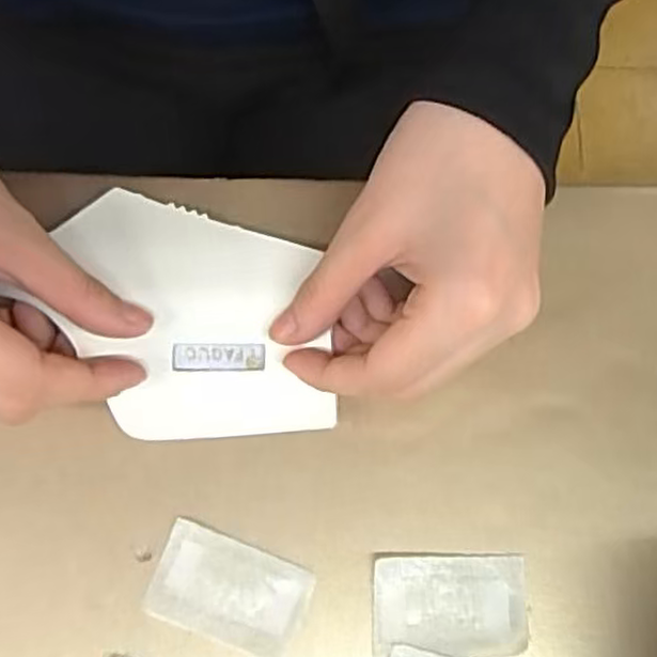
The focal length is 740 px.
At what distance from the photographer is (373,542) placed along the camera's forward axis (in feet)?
0.880

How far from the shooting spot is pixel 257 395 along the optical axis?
27.9cm

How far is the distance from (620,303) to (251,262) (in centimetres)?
14.9

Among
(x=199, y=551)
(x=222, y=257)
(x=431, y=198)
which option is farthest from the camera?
(x=222, y=257)

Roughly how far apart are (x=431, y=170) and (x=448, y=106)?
0.020 meters

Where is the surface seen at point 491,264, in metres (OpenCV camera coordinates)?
(0.051, -0.020, 0.232)

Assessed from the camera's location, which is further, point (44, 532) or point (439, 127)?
point (44, 532)

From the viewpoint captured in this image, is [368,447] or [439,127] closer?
[439,127]

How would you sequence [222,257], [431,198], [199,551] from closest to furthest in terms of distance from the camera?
1. [431,198]
2. [199,551]
3. [222,257]

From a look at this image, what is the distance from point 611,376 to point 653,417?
0.022 meters

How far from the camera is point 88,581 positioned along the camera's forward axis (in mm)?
264

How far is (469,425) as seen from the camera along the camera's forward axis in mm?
280

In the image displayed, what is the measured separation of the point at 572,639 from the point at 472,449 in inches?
3.01

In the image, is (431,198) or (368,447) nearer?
(431,198)

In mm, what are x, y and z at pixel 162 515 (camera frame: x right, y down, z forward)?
(-61, 69, 270)

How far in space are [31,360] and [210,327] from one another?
0.229 ft

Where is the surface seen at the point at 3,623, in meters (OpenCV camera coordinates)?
(-0.115, 0.104, 0.259)

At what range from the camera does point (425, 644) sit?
25.6 centimetres

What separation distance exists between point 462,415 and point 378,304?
0.053m

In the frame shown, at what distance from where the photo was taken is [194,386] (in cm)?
28.0

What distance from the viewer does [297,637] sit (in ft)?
0.844

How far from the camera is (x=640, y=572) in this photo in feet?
0.864

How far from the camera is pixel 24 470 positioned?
275mm
